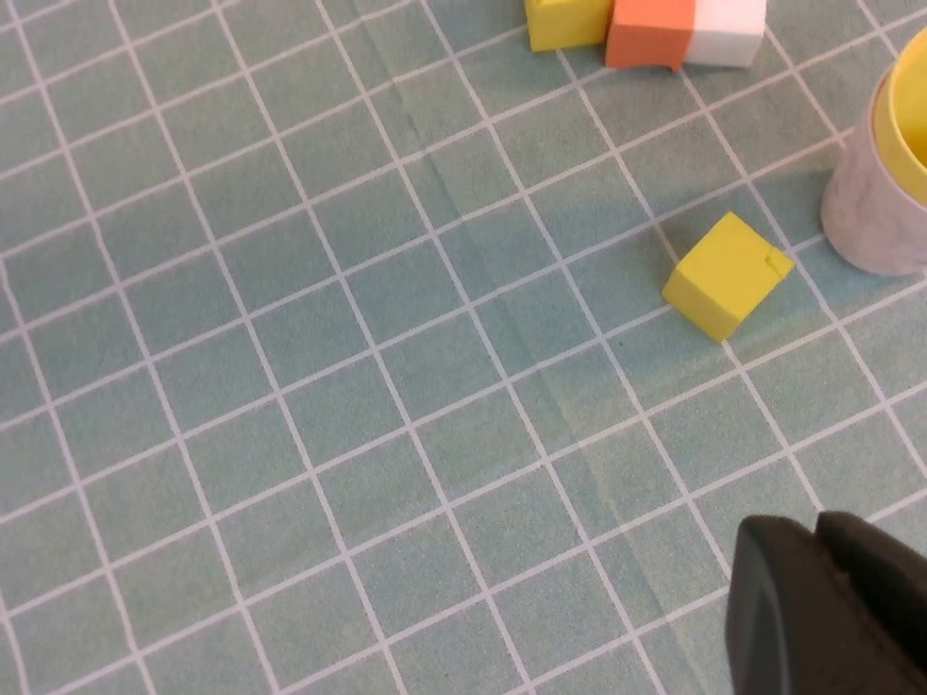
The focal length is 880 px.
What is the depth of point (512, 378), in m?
0.397
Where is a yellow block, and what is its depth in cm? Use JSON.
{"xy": [727, 274], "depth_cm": 36.7}
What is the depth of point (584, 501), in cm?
38.2
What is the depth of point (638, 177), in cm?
41.9
